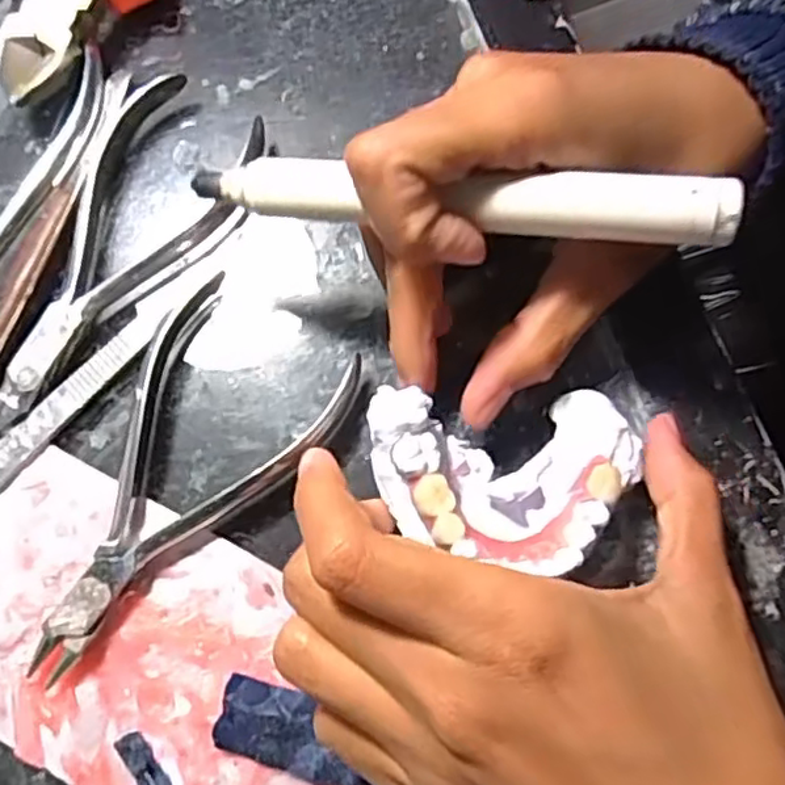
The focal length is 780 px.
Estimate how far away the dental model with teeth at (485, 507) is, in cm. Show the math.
Edges: (372, 472), (643, 472)
Actual size parallel to the image plane ≈ 7.2 cm
Size in the image = 643 − 372 = 271 px
Distance = focal length × actual size / size in the image = 780 × 7.2 / 271 = 20.7 cm
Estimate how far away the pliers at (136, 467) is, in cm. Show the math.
Edges: (28, 675), (360, 354)
Actual size parallel to the image plane ≈ 13.3 cm
Size in the image = √((360 − 28)² + (675 − 354)²) = 462 px
Distance = focal length × actual size / size in the image = 780 × 13.3 / 462 = 22.5 cm
